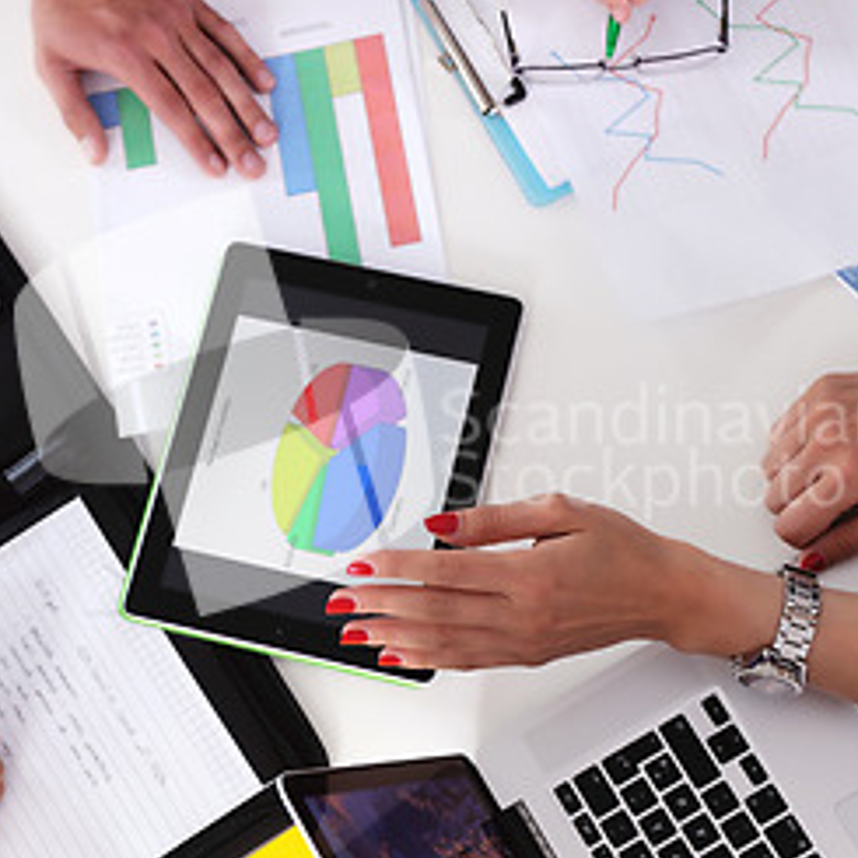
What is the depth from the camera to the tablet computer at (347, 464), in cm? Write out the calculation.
Edge pixels: (367, 266), (276, 657)
Actual size across the line of sight ≈ 27.7 cm
Apparent size = √((367 − 276)² + (657 − 266)²) = 401 px
Focal length ≈ 1290 px
Depth = focal length × actual size ÷ apparent size = 1290 × 27.7 ÷ 401 = 89.1 cm
